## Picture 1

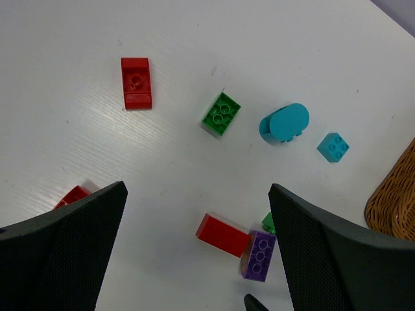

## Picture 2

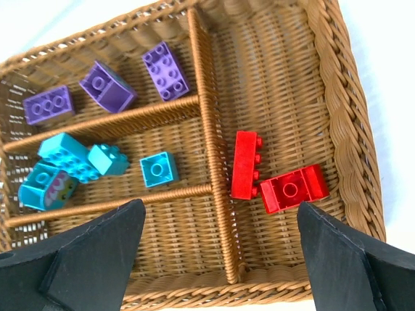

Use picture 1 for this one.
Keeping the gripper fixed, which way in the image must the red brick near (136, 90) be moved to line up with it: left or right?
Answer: right
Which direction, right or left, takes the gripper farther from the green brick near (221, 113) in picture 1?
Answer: left
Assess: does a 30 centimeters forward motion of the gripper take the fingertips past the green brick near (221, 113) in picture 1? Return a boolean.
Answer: true
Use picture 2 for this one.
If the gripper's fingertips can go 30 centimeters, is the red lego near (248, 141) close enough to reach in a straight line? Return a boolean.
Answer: true
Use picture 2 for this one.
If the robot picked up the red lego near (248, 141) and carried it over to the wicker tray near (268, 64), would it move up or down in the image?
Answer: up
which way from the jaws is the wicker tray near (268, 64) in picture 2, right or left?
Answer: right
